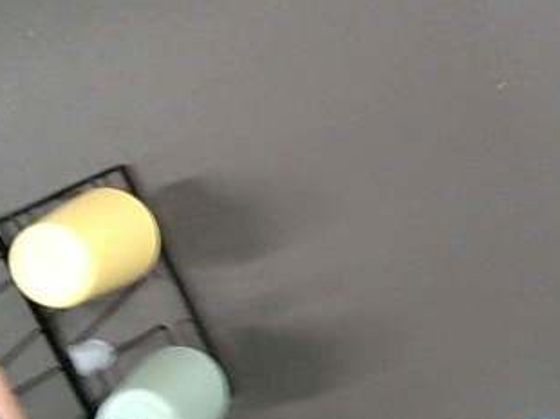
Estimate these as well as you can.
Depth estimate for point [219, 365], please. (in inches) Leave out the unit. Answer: 25.3
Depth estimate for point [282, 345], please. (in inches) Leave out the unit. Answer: 24.7
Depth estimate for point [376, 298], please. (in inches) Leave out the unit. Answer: 23.9
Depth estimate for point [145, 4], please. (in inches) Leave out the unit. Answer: 23.0
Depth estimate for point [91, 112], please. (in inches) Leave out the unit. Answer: 24.1
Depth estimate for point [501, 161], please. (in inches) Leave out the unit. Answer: 22.2
